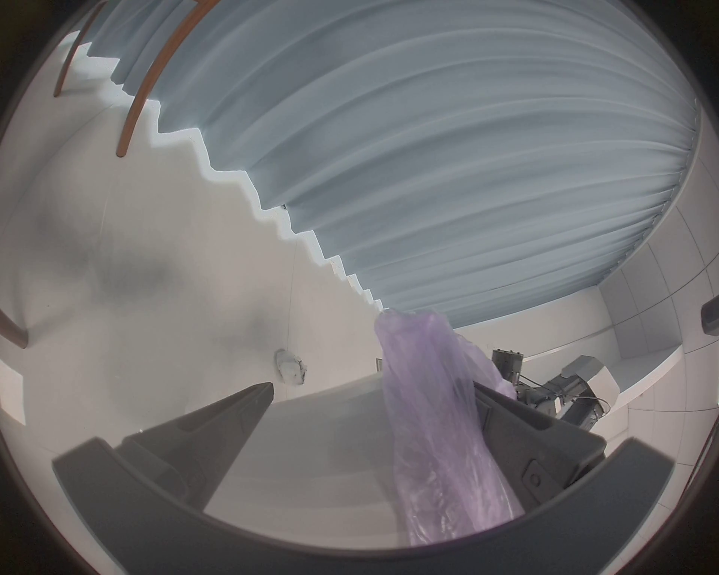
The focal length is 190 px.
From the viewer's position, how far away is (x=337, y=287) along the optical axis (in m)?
0.979

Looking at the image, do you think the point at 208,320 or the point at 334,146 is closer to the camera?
the point at 208,320

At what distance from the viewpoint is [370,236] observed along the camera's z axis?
776 millimetres

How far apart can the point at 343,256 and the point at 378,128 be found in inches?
25.63

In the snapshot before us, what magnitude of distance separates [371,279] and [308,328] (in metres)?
0.579

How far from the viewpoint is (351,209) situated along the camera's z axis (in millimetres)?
630

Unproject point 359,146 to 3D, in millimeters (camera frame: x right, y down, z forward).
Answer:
(0, -361, 429)

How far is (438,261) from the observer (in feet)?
3.340

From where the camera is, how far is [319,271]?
857 millimetres

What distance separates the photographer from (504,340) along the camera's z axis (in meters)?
2.027

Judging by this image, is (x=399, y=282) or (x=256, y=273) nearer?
(x=256, y=273)

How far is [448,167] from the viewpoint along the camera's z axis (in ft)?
1.613

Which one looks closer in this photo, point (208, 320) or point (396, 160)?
point (208, 320)

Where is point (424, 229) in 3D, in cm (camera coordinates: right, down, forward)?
(29.5, -27.1, 84.7)

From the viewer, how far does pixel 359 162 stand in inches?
21.28

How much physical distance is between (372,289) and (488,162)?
3.150 ft

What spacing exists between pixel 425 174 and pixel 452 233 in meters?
0.409

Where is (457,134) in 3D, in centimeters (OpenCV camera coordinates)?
(28.9, -45.4, 44.4)

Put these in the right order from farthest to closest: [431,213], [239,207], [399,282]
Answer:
[399,282] → [431,213] → [239,207]

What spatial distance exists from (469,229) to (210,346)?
40.88 inches

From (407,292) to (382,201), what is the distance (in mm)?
764

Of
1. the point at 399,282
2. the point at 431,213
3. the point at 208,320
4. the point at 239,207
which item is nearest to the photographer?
the point at 208,320

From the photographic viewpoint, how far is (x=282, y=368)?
0.501 metres
